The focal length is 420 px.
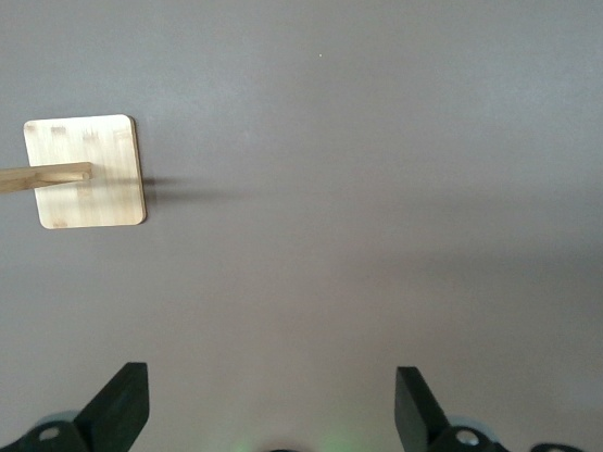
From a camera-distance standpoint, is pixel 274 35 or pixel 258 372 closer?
pixel 274 35

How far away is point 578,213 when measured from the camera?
24.42 inches

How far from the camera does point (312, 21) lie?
1.890ft

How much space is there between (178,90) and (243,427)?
21.60 inches

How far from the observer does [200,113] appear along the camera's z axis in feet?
1.981

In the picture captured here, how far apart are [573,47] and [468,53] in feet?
0.464

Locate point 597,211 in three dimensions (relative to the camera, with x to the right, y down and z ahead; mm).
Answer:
(436, -22, 619)

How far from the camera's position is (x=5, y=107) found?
23.93 inches

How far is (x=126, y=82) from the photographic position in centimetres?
59.7

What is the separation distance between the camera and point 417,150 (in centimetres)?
60.7

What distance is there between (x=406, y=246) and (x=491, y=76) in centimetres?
26.5

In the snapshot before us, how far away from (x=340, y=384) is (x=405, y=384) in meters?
0.584

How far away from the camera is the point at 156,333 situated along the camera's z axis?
67.3 cm

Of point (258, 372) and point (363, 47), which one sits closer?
point (363, 47)

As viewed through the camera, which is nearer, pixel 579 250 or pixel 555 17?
pixel 555 17

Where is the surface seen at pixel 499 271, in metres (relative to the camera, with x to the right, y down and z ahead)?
(0.301, 0.069, 0.640)

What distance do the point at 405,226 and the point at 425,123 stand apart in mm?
151

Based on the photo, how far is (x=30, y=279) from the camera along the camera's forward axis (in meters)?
0.660

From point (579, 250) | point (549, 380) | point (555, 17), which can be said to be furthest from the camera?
point (549, 380)

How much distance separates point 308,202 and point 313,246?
67 mm

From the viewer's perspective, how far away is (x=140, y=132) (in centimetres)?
61.1

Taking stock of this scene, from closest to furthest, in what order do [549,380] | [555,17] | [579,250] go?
[555,17]
[579,250]
[549,380]

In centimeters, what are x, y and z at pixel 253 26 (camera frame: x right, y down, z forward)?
(-6.6, -27.4, 57.9)
